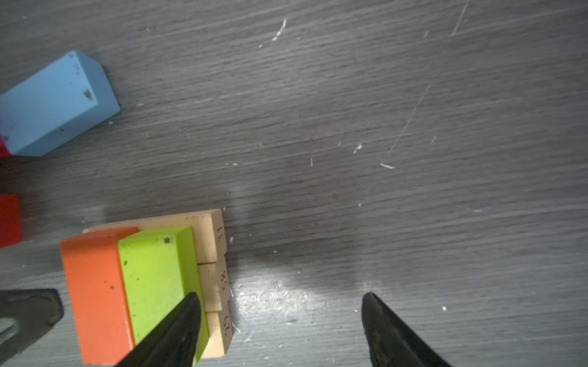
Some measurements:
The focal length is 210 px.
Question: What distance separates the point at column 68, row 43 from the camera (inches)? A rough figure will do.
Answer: The point at column 68, row 43 is at a depth of 5 inches.

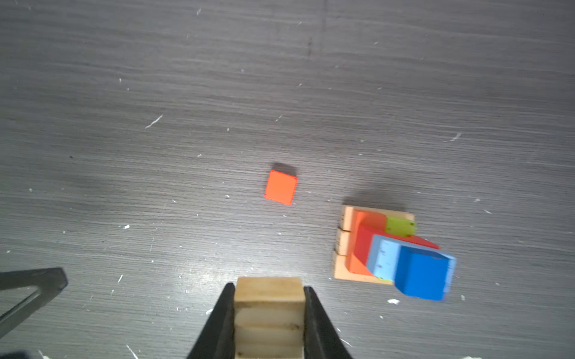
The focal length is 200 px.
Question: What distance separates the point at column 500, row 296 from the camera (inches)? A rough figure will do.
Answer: The point at column 500, row 296 is at a depth of 9 inches.

